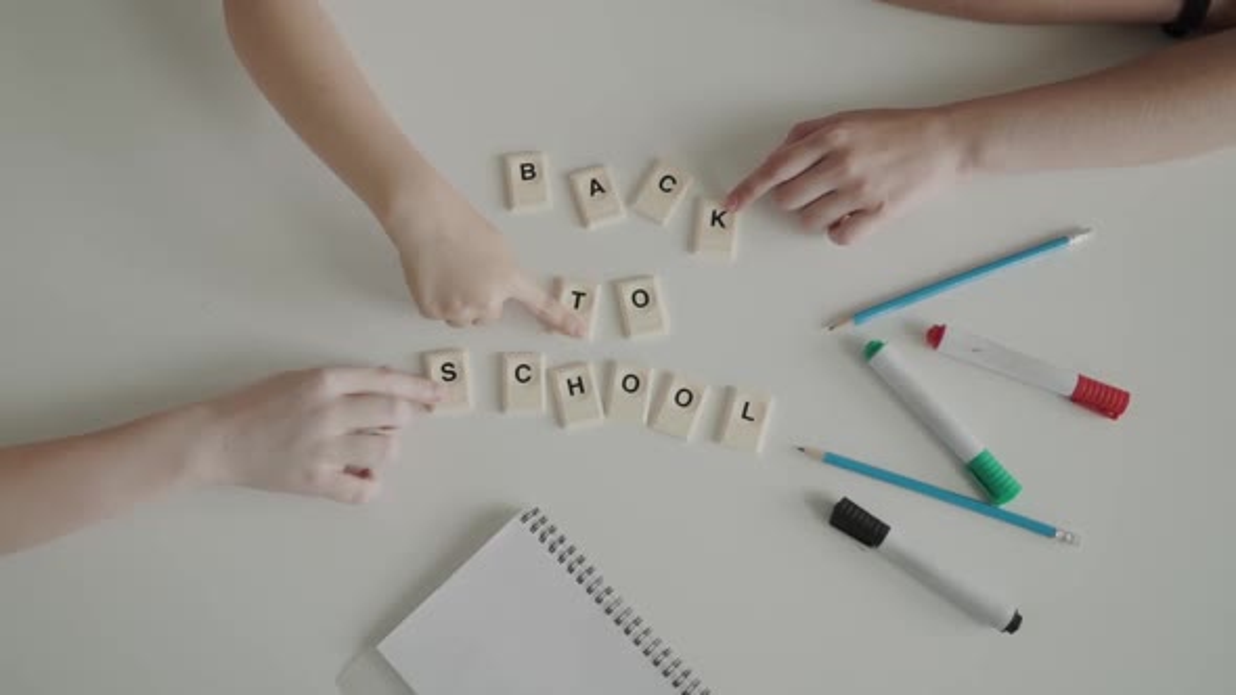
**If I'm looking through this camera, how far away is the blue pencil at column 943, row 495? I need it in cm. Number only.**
99.6

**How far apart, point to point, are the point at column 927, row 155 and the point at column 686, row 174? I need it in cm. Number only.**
15.5

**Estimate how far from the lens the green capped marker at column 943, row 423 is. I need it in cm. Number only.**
99.8

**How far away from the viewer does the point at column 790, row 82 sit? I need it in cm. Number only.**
104.1

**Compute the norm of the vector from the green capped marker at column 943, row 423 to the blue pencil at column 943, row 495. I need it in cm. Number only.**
4.5

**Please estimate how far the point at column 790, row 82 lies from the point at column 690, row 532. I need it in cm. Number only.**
30.3

